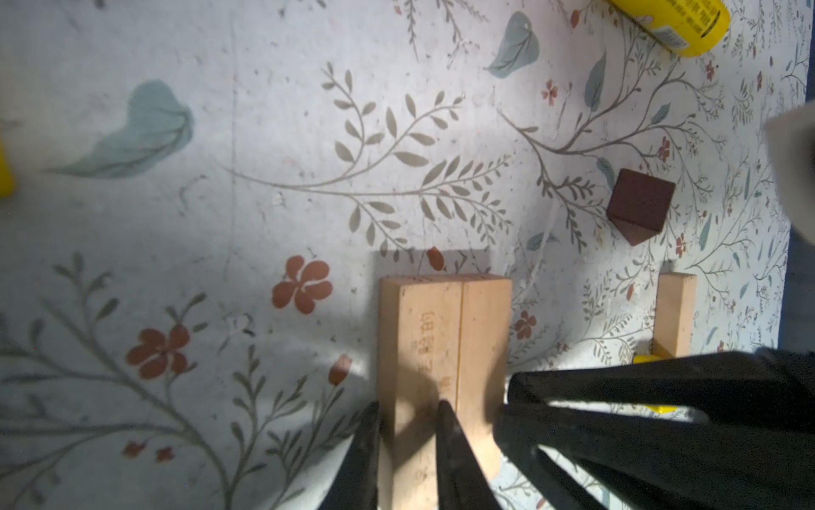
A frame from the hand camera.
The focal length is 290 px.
How far to the side of the end effector does the yellow printed tube at (x=689, y=25) lie? No need to be exact. Answer: Right 6 inches
From the camera, how far is the yellow printed tube at (x=689, y=25)? No need to be exact. Answer: 6 inches
In the gripper's own frame, what's the up/down move from the current aim to the yellow printed tube at (x=689, y=25)? No need to be exact. Answer: Up 5 inches
